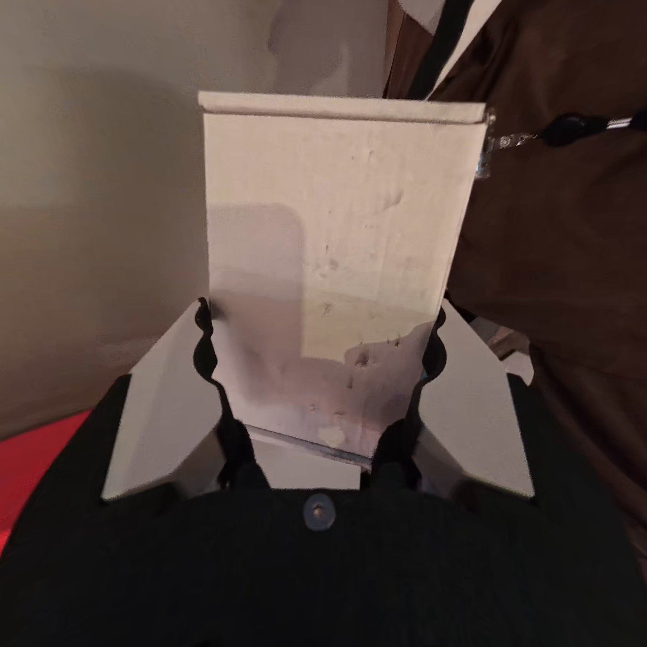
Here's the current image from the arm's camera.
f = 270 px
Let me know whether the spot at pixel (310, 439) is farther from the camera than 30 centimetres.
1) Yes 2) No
2
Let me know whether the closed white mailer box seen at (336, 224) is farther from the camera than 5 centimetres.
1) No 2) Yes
2
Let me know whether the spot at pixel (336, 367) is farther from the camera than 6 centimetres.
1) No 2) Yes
2
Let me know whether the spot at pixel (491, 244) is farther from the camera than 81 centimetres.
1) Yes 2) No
2
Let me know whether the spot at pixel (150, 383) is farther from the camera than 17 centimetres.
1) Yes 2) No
2
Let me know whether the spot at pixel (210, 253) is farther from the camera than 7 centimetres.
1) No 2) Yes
2
